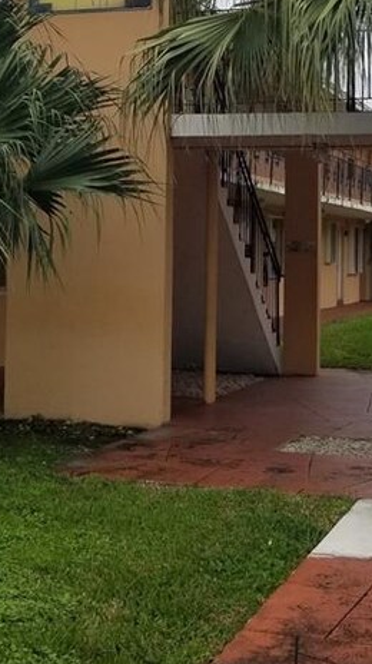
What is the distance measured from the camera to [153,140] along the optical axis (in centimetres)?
984

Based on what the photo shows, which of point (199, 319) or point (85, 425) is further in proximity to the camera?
point (199, 319)

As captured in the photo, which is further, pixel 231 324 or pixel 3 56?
pixel 231 324

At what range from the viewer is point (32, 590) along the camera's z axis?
5243mm

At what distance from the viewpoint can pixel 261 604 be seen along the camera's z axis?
5287mm

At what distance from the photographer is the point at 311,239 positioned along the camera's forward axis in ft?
46.9

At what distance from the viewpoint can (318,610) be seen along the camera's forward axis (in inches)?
206

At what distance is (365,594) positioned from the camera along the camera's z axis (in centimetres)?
547

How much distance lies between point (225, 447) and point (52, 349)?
1.97 m

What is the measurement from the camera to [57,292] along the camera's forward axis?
10275 millimetres

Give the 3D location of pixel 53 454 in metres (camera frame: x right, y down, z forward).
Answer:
(-1.01, 0.92, 8.75)

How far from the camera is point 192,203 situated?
1310cm

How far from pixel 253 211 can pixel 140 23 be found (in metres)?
5.18

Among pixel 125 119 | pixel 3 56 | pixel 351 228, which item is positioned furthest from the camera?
pixel 351 228

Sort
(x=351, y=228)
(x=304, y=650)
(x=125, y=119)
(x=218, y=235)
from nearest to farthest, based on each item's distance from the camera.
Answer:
(x=304, y=650) → (x=125, y=119) → (x=218, y=235) → (x=351, y=228)

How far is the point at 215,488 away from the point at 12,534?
1796 millimetres

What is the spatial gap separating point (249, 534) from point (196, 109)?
4.42 m

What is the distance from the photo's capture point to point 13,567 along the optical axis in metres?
5.60

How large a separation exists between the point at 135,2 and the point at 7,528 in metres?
5.33

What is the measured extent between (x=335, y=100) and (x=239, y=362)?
22.6ft

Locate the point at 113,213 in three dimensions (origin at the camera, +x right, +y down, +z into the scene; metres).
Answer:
(-0.65, -1.06, 10.06)

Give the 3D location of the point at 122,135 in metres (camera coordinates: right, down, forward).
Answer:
(-0.56, -1.73, 9.82)

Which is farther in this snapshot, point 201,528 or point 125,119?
point 125,119
